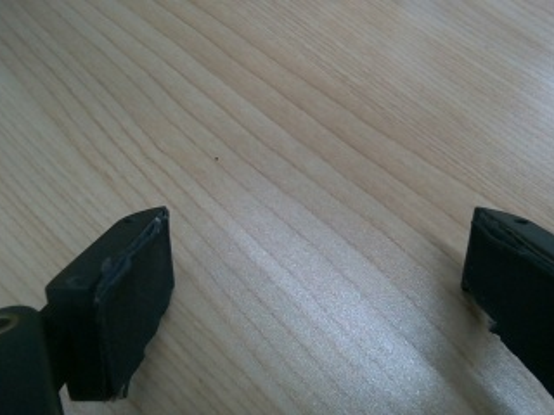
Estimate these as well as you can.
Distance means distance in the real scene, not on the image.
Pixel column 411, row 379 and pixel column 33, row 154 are 0.133 meters apart.
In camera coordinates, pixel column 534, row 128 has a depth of 0.126 meters.
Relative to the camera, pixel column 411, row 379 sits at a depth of 0.090 meters.
